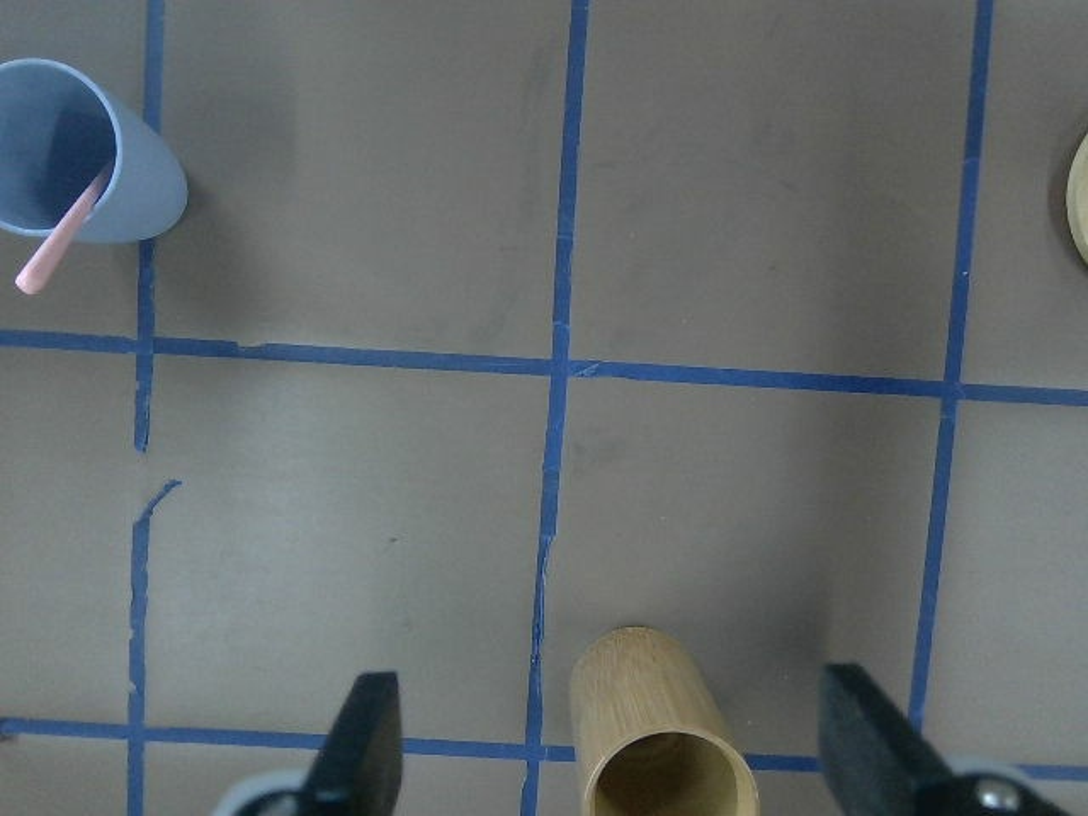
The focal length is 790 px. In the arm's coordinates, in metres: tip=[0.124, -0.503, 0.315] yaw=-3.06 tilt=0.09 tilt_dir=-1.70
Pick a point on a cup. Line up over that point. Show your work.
Cup: pixel (85, 153)
Spot straight below the gripper: (559, 494)
Error right in the picture ≈ -0.257 m
Error up in the picture ≈ 0.198 m
Picture right, in the arm's axes = (cos(yaw), sin(yaw)) = (cos(-3.06), sin(-3.06)) = (-0.997, -0.082)
Picture up, in the arm's axes = (-sin(yaw), cos(yaw)) = (0.082, -0.997)
Move = error right · picture right + error up · picture up = -0.257 · (-0.997, -0.082) + 0.198 · (0.082, -0.997) = (0.272, -0.176) m
New position = tip + move = (0.124, -0.503) + (0.272, -0.176) = (0.396, -0.679) m
Distance to move = √(0.272² + (-0.176)²) = 0.324 m
Lined up to begin with (within 0.02 m)? 0.324 ≥ 0.02, so no
